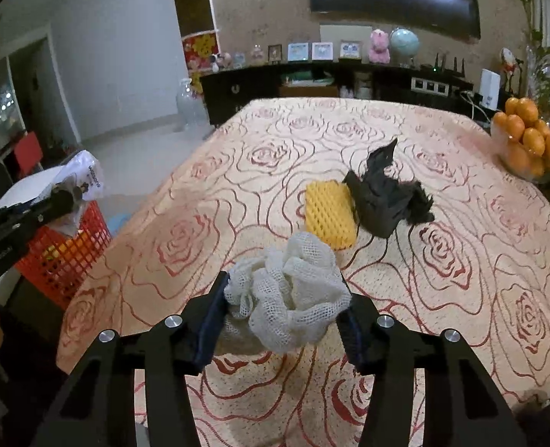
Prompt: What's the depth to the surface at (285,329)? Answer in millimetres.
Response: around 82 mm

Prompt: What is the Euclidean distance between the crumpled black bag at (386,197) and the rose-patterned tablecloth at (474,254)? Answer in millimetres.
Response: around 116 mm

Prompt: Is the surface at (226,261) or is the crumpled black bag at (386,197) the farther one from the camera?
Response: the surface at (226,261)

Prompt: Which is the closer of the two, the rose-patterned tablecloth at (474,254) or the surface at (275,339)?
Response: the surface at (275,339)

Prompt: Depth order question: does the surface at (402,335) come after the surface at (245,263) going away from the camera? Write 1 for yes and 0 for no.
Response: 0

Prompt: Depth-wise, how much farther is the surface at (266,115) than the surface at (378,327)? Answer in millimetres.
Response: around 430 mm

